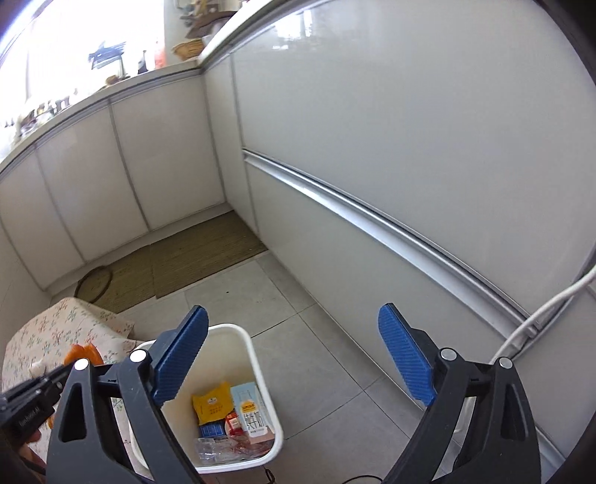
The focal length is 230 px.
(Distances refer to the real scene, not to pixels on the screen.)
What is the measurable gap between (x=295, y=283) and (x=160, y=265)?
592 millimetres

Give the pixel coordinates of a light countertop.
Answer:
(112, 93)

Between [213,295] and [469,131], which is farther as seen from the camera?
[213,295]

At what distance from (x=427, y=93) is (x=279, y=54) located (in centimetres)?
28.1

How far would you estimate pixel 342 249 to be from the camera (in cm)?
38.3

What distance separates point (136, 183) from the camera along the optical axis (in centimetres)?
78.5

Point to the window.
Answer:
(75,41)

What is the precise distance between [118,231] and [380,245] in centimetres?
106.4

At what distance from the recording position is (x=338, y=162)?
0.306 metres

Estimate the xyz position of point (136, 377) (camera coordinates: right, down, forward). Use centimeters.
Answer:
(-5.0, 4.2, 5.2)

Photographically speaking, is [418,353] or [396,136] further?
[396,136]

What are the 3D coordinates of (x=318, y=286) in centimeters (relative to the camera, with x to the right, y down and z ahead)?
(6.0, 9.4, 53.0)

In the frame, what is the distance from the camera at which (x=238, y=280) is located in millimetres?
780

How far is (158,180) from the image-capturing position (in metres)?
0.841

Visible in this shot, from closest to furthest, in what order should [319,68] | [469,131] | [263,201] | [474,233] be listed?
[469,131] < [474,233] < [319,68] < [263,201]

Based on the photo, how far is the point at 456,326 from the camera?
214 mm

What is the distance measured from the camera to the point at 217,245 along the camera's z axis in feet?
3.096

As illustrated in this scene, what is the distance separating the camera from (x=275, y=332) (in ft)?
2.005

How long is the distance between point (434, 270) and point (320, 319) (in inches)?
17.81

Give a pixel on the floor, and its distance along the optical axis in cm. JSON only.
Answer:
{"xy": [317, 354], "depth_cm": 54.9}
